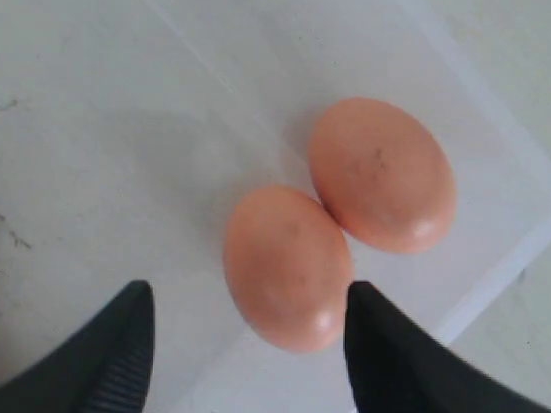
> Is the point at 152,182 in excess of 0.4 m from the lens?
No
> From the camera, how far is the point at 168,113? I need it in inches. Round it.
Approximately 7 in
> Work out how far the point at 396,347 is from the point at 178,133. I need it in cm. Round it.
Approximately 12 cm
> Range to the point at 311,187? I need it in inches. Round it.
Approximately 8 in
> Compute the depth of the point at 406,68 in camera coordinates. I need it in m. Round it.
Approximately 0.20 m
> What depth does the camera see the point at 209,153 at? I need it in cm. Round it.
Approximately 18 cm
